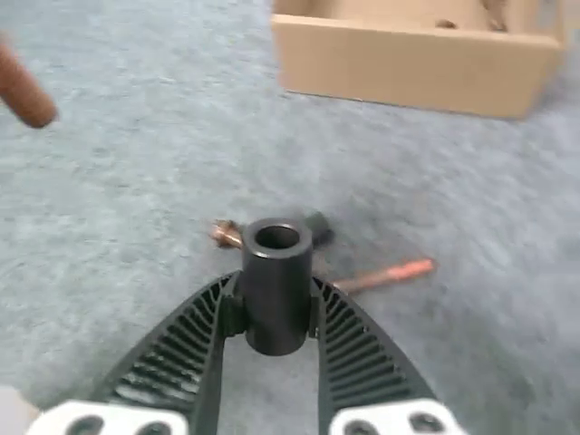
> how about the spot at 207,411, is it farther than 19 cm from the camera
No
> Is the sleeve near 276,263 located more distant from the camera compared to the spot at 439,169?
No
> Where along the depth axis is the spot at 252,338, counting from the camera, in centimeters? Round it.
About 13 cm.
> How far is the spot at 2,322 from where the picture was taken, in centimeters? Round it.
About 27 cm.
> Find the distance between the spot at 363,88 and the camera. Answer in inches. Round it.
Estimated at 12 in.
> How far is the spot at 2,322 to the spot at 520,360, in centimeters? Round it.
It's about 33 cm.
